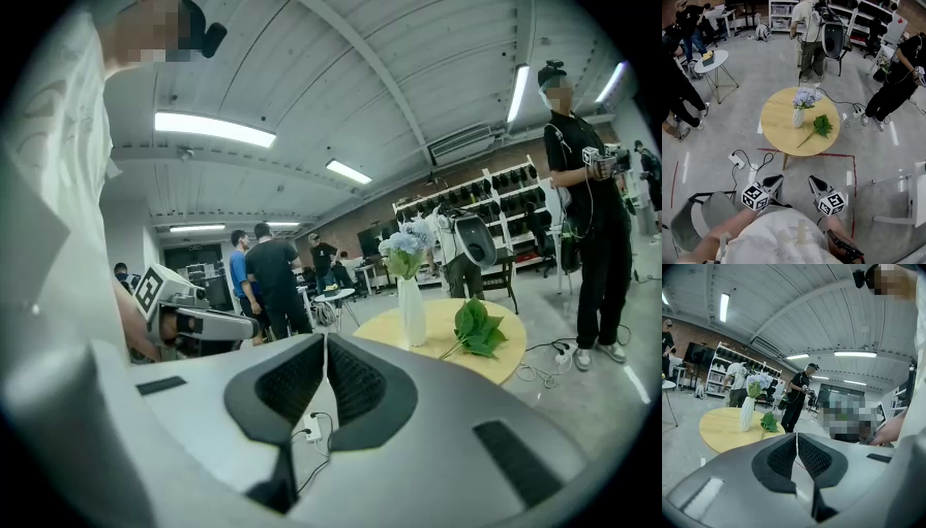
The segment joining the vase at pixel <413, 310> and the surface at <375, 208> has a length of 4.13 m.
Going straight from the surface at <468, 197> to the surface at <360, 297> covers 3.33 m.
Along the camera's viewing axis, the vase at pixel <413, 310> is 0.40 m out.
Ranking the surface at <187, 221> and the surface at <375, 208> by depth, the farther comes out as the surface at <375, 208>.
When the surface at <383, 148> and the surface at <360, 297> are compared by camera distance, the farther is the surface at <360, 297>.
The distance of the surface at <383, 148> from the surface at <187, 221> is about 4.33 m.
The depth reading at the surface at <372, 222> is 4.10 m.
